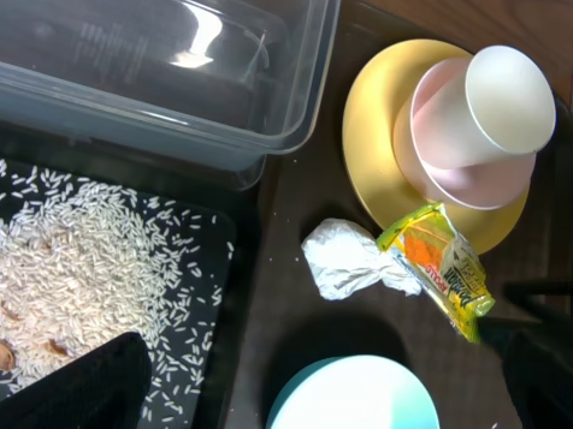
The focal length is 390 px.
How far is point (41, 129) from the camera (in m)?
0.227
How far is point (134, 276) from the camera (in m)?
0.244
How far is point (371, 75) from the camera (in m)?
0.315
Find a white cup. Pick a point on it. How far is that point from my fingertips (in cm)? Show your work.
Where the fingertips would meet: at (319, 352), depth ≈ 9.5 cm
White cup: at (484, 123), depth ≈ 24.8 cm
Forward = object depth − fingertip depth = 24.8 − 9.5 = 15.3 cm
Right of the fingertips ≈ 10.4 cm
Down from the fingertips ≈ -9.2 cm
Total distance = √(forward² + right² + down²) = √(15.3² + 10.4² + (-9.2)²) = 20.7 cm
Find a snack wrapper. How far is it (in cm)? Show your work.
Location: (423, 242)
Edges: (426, 291), (471, 248)
Apparent size = √((471 − 426)² + (291 − 248)²) = 62 px
True size ≈ 4.7 cm
Distance from the camera = focal length × true size / apparent size = 390 × 4.7 / 62 = 29.6 cm
